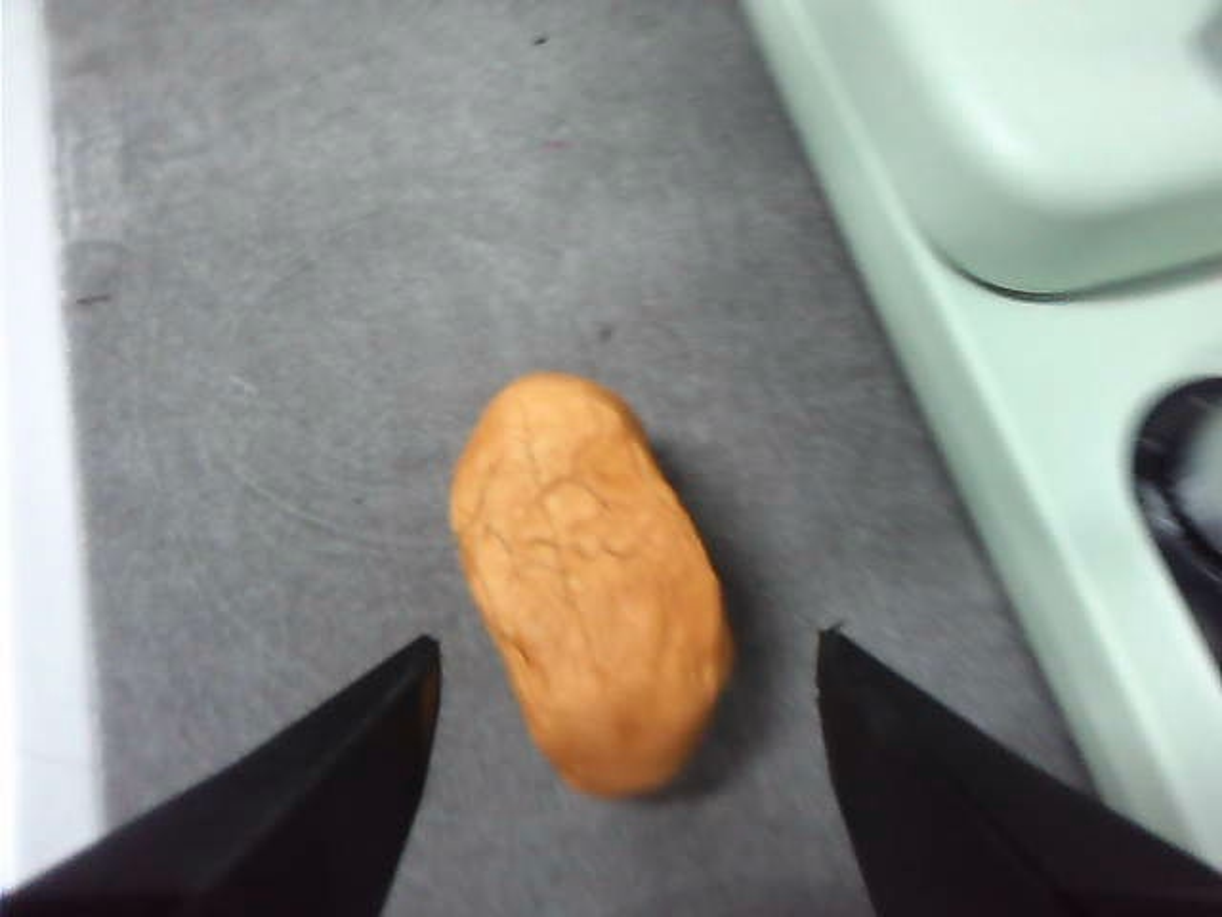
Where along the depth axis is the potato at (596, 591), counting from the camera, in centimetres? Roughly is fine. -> 17 centimetres
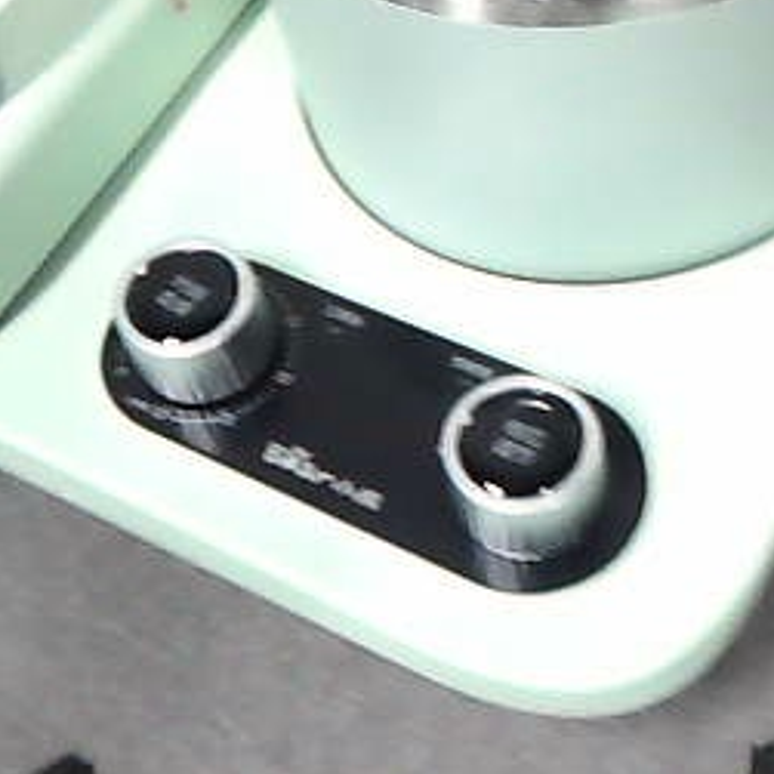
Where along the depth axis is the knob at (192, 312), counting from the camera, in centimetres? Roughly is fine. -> 31 centimetres
